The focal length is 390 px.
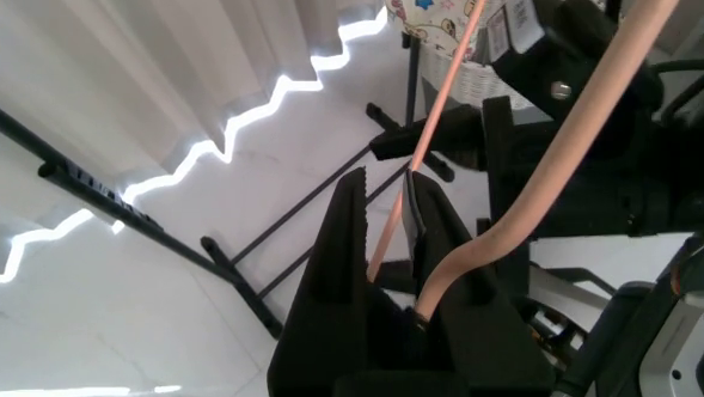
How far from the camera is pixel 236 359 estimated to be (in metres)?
1.108

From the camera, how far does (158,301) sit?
46.60 inches

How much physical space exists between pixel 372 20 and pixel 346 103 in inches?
14.59

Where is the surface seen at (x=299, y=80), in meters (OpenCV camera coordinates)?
(-0.202, -0.454, 1.493)

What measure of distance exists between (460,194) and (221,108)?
0.884 m

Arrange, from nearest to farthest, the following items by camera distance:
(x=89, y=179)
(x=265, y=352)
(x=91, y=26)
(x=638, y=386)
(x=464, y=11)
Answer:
(x=638, y=386), (x=89, y=179), (x=464, y=11), (x=91, y=26), (x=265, y=352)

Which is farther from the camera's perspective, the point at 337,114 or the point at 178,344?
the point at 337,114

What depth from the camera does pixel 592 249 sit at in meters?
1.155

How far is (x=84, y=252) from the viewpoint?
1246 millimetres

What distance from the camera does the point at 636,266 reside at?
3.693 feet

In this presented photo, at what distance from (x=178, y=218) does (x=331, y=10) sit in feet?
2.906

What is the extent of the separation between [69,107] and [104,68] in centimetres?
13.8

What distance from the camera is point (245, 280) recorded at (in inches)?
47.00

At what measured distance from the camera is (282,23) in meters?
1.265

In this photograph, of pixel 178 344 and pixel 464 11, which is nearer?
pixel 464 11

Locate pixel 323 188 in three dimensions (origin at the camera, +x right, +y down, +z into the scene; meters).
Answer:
(-0.097, -0.035, 1.324)

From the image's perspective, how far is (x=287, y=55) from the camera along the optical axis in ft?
4.553

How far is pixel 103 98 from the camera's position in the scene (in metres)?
1.068

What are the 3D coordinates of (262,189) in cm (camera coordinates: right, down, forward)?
(-30.7, -3.1, 133.7)

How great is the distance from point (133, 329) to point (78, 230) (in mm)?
394

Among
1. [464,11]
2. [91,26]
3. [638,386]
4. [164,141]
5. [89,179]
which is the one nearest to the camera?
[638,386]

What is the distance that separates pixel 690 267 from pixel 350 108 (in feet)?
3.895
